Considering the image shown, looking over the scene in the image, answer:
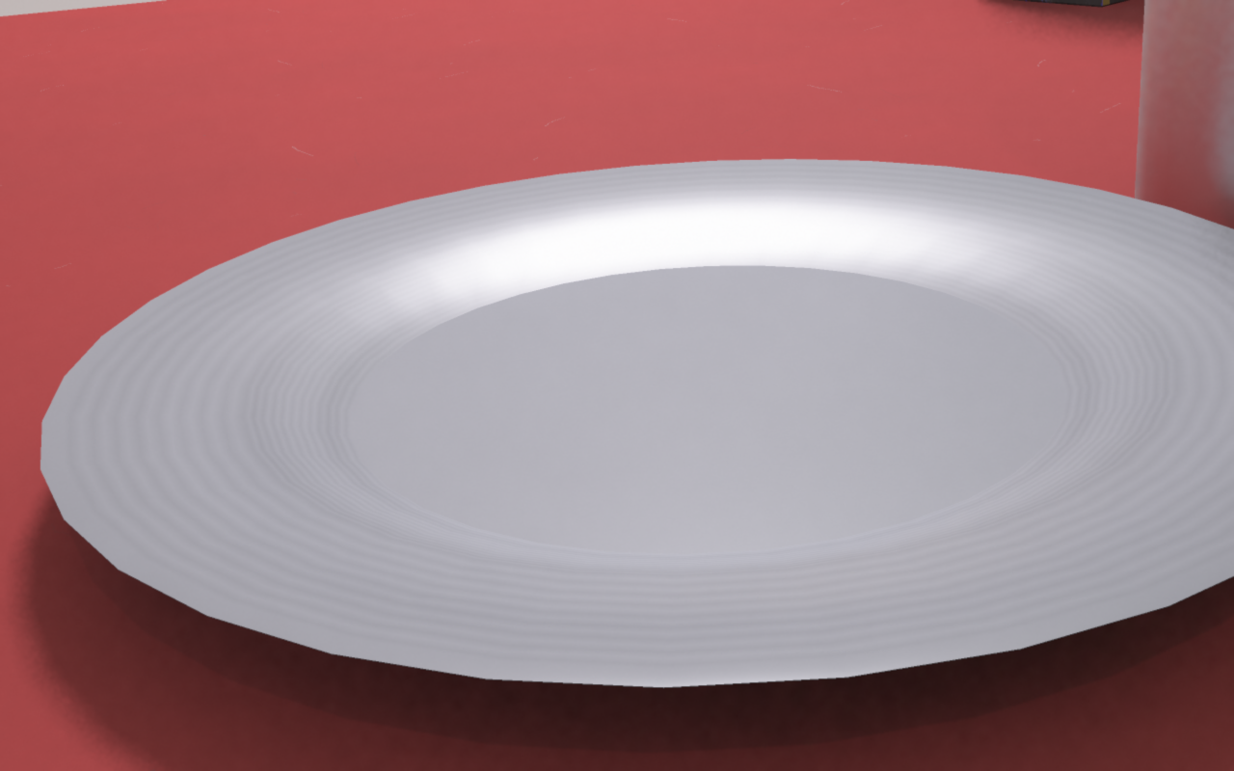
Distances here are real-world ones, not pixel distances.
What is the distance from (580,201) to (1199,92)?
12.4cm

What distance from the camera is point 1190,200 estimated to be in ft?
0.89

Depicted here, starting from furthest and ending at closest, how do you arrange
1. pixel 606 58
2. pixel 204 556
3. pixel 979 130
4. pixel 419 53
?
pixel 419 53
pixel 606 58
pixel 979 130
pixel 204 556

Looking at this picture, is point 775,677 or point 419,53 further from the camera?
point 419,53

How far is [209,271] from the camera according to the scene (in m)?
0.26

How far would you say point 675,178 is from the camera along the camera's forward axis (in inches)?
12.12

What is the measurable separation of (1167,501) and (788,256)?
0.12 m

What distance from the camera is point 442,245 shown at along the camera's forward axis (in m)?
0.28

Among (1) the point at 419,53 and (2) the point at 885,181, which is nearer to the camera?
(2) the point at 885,181

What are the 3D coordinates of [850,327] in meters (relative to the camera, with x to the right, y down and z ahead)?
(0.041, -0.010, 0.245)

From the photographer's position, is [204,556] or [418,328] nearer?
[204,556]

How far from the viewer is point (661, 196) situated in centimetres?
30.1

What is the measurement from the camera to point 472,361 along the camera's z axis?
9.51 inches

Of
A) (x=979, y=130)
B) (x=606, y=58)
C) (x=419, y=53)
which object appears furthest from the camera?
(x=419, y=53)

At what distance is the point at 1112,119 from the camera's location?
0.39m

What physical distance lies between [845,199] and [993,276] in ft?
0.15

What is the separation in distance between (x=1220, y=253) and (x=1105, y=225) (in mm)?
25

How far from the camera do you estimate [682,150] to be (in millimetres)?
386

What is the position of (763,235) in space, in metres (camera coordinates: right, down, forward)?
(0.030, -0.030, 0.285)

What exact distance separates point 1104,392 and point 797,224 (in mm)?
92

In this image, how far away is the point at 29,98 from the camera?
52.7 cm

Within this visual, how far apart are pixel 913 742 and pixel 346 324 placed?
5.52 inches

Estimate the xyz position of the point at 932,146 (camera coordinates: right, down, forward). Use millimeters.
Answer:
(84, -63, 372)
